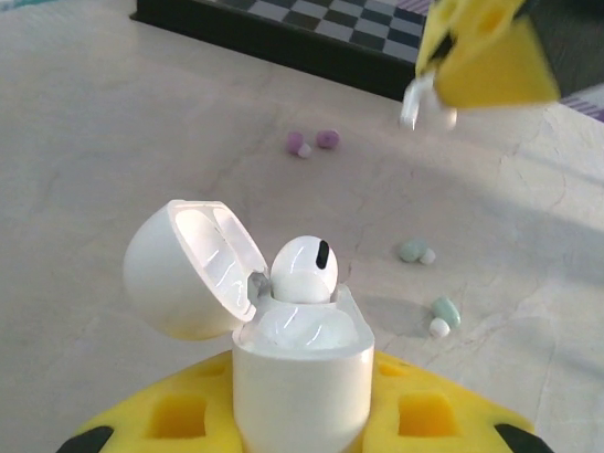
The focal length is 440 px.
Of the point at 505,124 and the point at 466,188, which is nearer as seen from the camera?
the point at 466,188

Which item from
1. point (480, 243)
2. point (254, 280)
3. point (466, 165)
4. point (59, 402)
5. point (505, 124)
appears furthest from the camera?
point (505, 124)

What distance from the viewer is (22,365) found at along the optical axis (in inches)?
8.81

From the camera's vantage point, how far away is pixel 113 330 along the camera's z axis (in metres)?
0.246

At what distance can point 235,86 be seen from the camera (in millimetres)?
446

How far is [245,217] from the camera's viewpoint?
1.063 ft

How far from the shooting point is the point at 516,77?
0.472 ft

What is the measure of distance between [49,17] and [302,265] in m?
0.535

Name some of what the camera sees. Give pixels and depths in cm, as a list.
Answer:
- open white charging case (303, 374): 5.5 cm

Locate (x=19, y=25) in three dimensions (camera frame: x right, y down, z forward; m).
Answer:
(-0.299, -0.212, 0.446)

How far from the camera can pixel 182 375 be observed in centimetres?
7.3

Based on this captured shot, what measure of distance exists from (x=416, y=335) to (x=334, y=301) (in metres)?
0.221

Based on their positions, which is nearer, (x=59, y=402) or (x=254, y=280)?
(x=254, y=280)

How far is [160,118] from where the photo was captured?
385 mm

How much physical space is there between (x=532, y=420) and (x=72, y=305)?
0.280 metres

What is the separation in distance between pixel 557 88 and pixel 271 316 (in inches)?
5.24

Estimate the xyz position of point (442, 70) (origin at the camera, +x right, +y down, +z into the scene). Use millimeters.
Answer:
(52, -58, 159)

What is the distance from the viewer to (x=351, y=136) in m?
0.425
